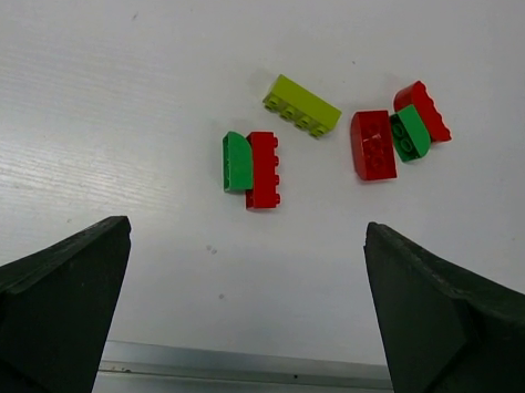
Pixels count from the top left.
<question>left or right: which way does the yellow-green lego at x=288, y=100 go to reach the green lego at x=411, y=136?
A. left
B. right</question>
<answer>B.</answer>
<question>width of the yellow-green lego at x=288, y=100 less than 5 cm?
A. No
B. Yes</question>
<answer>B.</answer>
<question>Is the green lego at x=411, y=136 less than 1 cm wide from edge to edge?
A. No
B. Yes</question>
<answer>A.</answer>
